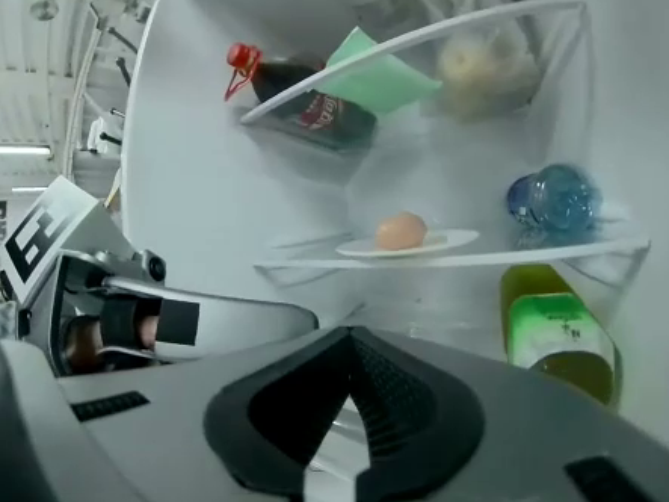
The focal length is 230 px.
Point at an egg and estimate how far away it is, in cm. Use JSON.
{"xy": [405, 230], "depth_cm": 23.3}
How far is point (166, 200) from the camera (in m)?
0.21
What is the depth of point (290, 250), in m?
0.37
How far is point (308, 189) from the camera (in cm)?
41.8
